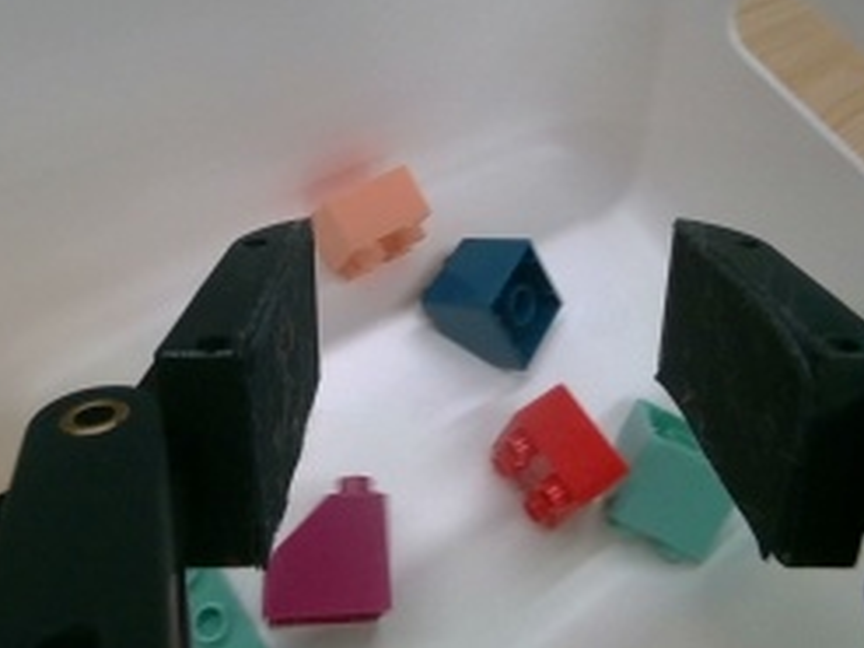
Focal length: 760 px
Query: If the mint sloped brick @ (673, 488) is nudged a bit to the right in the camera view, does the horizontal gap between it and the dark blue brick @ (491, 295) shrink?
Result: no
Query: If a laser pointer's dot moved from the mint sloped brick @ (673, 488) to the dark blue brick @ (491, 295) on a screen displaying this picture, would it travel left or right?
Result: left
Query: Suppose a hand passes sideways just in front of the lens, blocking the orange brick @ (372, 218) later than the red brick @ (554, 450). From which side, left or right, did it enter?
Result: right
